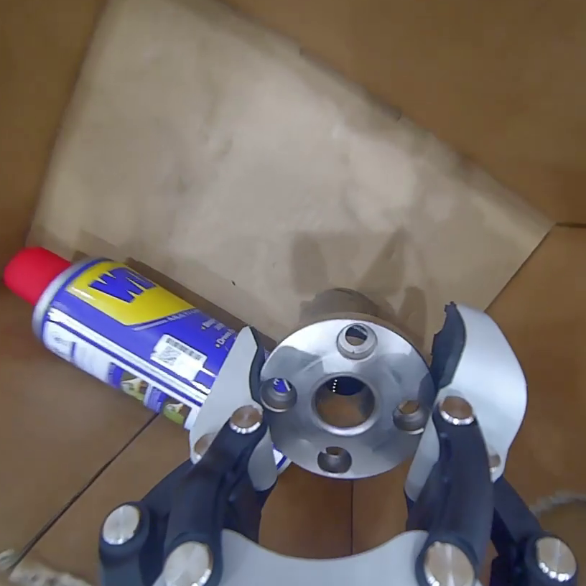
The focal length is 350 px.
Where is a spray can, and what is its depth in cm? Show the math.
Pixel: (101, 315)
Edge pixels: (85, 370), (140, 274)
Size in the image = sqrt((140 - 85)^2 + (370 - 274)^2) = 111 px
True size ≈ 6.1 cm
Depth = focal length * true size / size in the image = 350 * 6.1 / 111 = 19.2 cm
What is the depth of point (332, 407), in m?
0.122
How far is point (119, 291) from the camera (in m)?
0.186
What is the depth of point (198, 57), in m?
0.185
